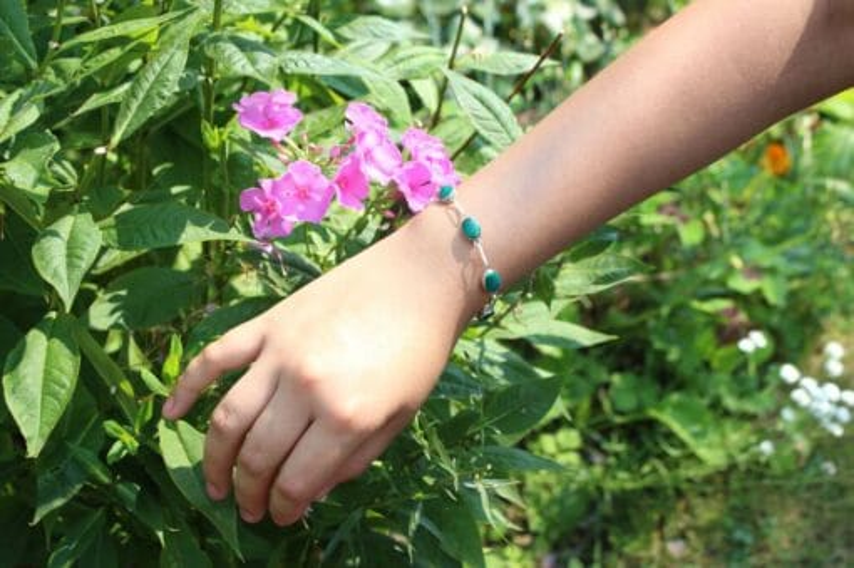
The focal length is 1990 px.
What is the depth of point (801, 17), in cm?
85.9
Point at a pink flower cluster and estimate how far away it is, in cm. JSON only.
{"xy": [340, 166], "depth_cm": 95.9}
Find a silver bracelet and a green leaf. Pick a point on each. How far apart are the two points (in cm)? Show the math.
Silver bracelet: at (476, 242), depth ≈ 84.6 cm
Green leaf: at (164, 227), depth ≈ 94.8 cm
Difference in the image plane ≈ 14.6 cm
Depth difference = 94.8 - 84.6 = 10.2 cm
Total distance = √(difference in the image plane² + depth difference²) = √(14.6² + 10.2²) = 17.8 cm
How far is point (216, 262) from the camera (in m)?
1.05
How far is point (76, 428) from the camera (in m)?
1.01
